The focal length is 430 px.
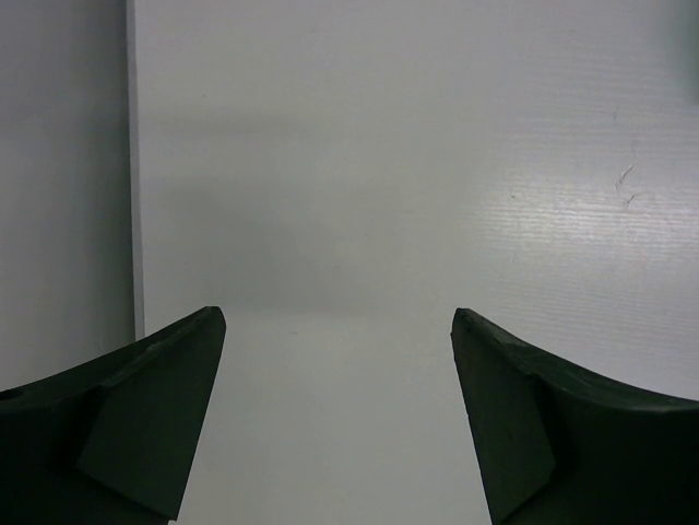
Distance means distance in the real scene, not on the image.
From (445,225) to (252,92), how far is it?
0.168m

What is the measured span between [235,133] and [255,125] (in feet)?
0.054

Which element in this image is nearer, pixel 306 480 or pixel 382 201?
pixel 382 201

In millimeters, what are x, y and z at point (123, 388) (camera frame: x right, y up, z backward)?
(-47, -25, -86)

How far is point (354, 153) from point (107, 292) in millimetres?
256

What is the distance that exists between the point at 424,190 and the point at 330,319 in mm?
119

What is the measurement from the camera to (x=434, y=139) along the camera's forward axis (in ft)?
0.963

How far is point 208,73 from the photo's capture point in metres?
0.309

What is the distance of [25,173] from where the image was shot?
324mm

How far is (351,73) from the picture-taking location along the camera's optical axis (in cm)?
29.4

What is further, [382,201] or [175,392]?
[382,201]

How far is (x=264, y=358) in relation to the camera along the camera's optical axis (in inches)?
13.47

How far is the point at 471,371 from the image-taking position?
0.126m

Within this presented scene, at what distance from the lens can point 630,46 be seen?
26.6cm

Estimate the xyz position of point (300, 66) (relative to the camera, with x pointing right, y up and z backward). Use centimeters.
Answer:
(-3.6, 14.1, -29.8)

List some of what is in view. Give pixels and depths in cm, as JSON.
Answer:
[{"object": "wall", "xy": [131, 165], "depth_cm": 33.9}]

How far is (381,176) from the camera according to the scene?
303 mm

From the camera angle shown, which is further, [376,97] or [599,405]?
[376,97]
